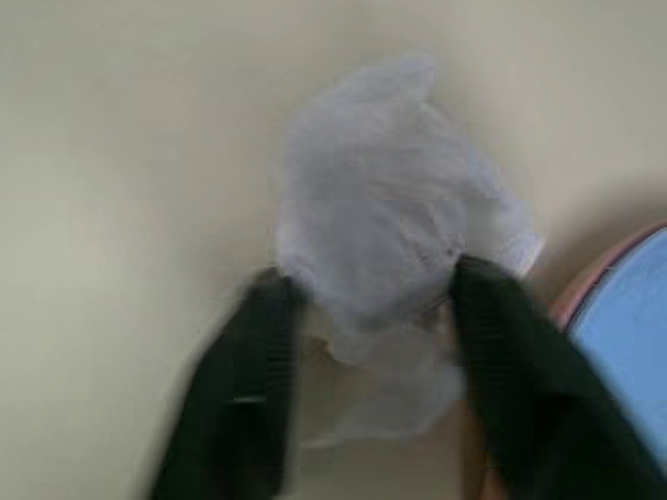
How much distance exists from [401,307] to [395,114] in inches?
2.00

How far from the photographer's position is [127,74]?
0.103 meters

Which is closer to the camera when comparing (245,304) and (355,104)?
(245,304)

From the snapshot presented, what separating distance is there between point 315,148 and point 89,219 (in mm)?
57

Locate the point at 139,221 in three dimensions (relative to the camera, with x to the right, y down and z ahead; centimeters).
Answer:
(-4.7, -0.6, 10.0)

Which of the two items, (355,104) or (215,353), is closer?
(215,353)

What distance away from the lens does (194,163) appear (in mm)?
103

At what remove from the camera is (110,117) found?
3.98 inches

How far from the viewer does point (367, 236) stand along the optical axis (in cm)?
8.6

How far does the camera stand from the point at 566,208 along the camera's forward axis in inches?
5.20

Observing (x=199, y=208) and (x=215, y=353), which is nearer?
(x=215, y=353)

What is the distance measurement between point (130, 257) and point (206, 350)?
4.2 cm

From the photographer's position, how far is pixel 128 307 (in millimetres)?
97

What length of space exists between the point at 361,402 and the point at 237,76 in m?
0.087

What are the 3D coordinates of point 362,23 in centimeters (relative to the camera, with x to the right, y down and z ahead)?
(0.9, -6.3, 11.6)

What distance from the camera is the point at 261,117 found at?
0.342 ft

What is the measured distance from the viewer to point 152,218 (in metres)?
0.101

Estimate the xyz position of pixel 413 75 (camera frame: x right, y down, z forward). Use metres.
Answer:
(0.023, -0.047, 0.113)

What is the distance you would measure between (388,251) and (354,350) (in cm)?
2.4

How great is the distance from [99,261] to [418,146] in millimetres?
82

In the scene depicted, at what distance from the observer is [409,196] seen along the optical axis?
9.4 centimetres
